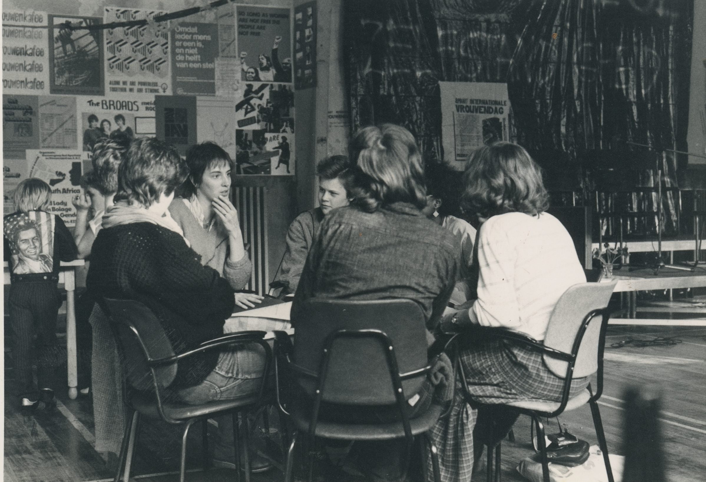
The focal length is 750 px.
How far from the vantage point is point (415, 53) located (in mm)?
5707

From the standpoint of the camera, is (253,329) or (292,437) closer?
(292,437)

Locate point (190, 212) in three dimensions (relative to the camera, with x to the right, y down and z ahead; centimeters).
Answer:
(-68, -12, 316)

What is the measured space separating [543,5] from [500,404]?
16.4 ft

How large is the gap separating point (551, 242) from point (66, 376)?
136 inches

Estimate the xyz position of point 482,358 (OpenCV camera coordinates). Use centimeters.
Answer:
(40, 36, 231)

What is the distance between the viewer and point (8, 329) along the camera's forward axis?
423 centimetres

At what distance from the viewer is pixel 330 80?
5426 millimetres

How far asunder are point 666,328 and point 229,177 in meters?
4.26

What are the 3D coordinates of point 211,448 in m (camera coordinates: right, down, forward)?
(-0.59, 0.86, 3.11)

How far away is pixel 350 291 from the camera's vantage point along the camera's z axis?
1.99 meters

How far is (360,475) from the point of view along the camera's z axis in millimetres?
2805

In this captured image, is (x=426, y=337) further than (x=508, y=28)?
No

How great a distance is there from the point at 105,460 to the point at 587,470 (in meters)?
1.89

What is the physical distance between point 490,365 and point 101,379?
1403 millimetres

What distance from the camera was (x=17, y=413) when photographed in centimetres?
377

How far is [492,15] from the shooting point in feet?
20.2

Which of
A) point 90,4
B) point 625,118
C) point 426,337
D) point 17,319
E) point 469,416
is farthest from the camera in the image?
point 625,118

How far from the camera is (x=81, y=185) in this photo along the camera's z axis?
519 centimetres

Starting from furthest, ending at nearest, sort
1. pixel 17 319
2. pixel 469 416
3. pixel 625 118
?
pixel 625 118, pixel 17 319, pixel 469 416

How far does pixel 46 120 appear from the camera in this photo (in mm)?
5594

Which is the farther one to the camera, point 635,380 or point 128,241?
point 635,380

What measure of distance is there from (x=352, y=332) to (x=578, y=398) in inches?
35.5
